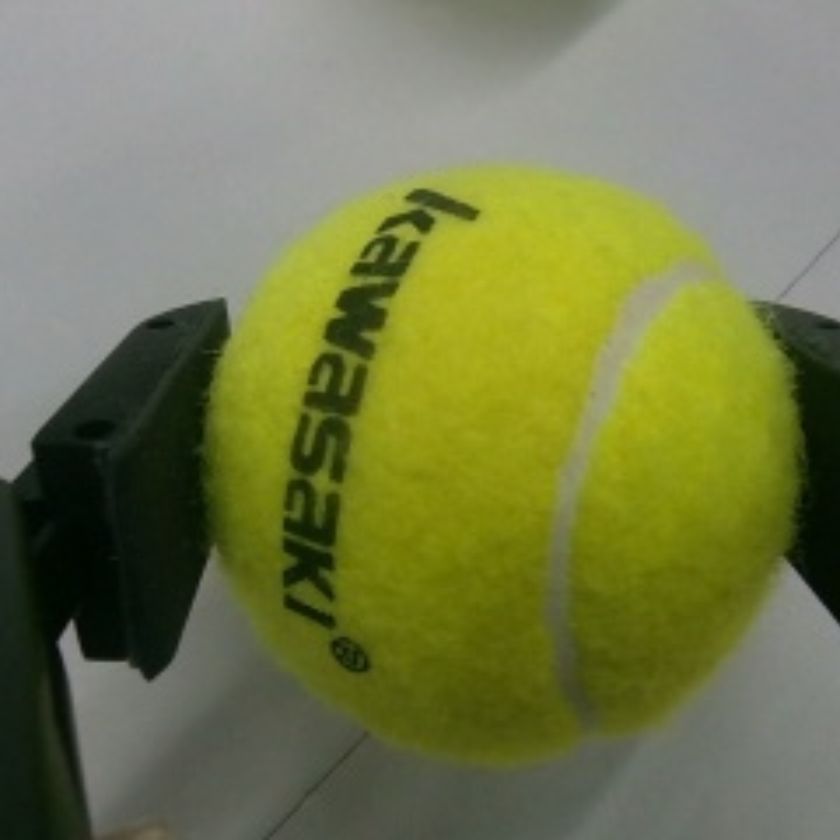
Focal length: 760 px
The tennis ball located at 502,446: how wide? (Unit: centimeters) Say it as you would aloud.
Six centimetres.
Estimate the camera's range to the tennis ball located at 502,446. (Unit: centimeters) Say it as you would aloud.
Seven centimetres.
